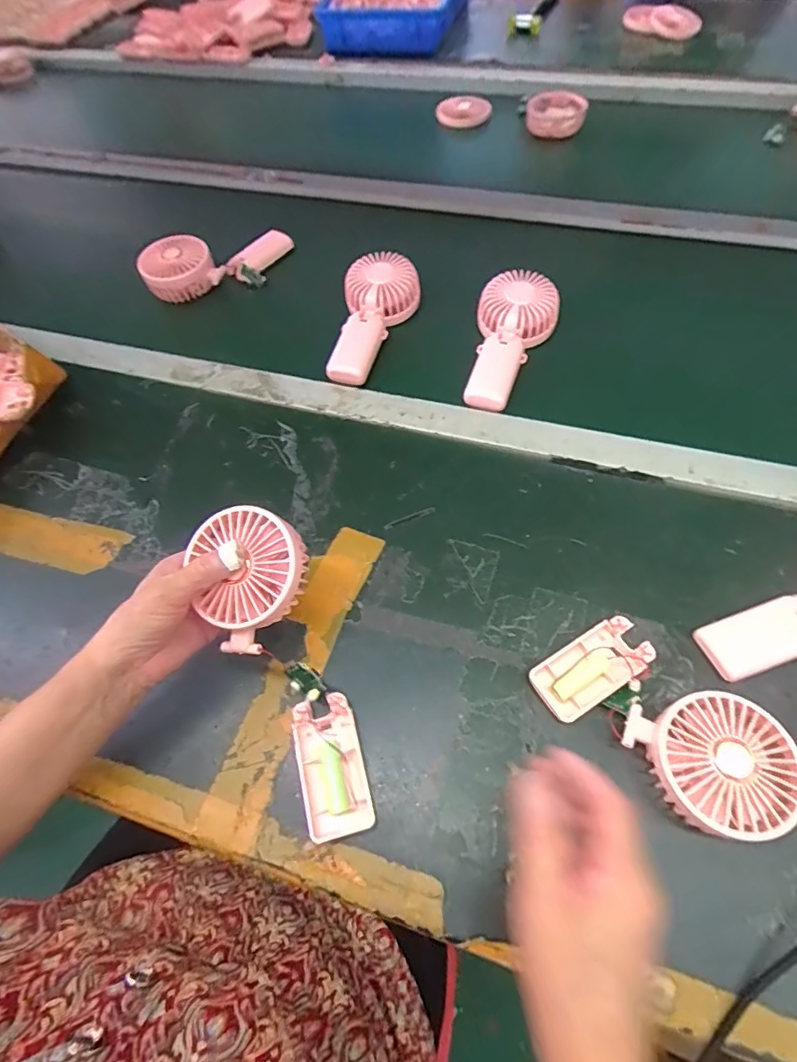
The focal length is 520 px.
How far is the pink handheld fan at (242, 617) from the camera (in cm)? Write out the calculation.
Opposite edges: (227, 508), (325, 844)
Real size ~ 25.4 cm
Size in the image = sqrt((325 - 227)**2 + (844 - 508)**2) = 350 px
Depth = focal length * real size / size in the image = 520 * 25.4 / 350 = 37.7 cm
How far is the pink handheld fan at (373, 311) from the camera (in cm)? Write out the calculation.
Opposite edges: (390, 251), (362, 386)
Real size ~ 15.8 cm
Size in the image = sqrt((390 - 362)**2 + (386 - 251)**2) = 138 px
Depth = focal length * real size / size in the image = 520 * 15.8 / 138 = 59.5 cm
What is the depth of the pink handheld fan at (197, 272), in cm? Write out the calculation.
Opposite edges: (140, 278), (294, 243)
Real size ~ 20.4 cm
Size in the image = sqrt((294 - 140)**2 + (278 - 243)**2) = 158 px
Depth = focal length * real size / size in the image = 520 * 20.4 / 158 = 67.1 cm
